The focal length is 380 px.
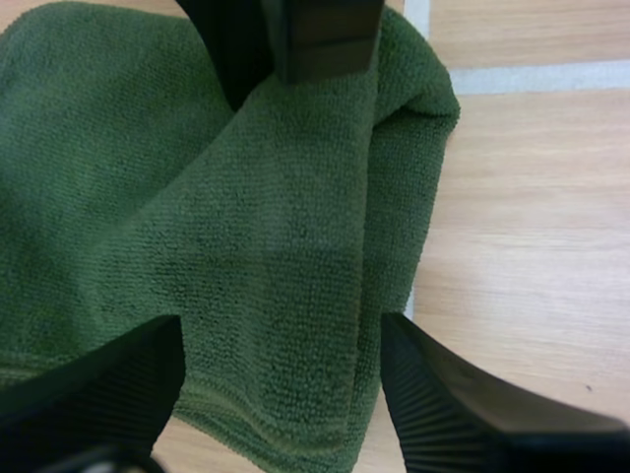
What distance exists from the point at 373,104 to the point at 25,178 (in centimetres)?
15.1

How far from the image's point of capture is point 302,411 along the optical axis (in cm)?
11.2

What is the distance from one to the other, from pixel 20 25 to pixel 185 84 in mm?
76

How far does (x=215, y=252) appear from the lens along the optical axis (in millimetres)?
134

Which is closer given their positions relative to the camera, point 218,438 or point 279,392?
point 279,392

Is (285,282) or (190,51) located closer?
(285,282)

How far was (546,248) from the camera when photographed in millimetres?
152

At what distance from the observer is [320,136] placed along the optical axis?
0.12 meters

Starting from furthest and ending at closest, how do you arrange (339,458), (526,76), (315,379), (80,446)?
(526,76), (339,458), (315,379), (80,446)

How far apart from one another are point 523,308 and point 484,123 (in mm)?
79

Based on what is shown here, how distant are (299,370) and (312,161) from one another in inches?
2.55

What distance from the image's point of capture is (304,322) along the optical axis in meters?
0.12

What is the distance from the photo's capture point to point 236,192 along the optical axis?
0.13 m

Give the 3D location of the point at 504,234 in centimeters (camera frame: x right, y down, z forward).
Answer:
(7.5, 0.0, 15.6)

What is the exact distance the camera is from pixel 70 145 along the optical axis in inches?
6.48

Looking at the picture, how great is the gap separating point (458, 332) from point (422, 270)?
0.03 metres

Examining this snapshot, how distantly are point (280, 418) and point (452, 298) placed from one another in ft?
0.28

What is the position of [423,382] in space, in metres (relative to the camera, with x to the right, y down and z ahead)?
(0.022, 0.032, 0.081)

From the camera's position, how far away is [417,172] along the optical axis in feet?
0.49

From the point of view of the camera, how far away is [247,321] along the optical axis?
0.12 metres

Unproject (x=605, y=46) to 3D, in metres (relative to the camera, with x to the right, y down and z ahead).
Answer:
(0.118, -0.078, 0.158)

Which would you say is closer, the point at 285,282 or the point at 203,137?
the point at 285,282

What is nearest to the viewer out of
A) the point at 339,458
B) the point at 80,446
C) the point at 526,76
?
the point at 80,446
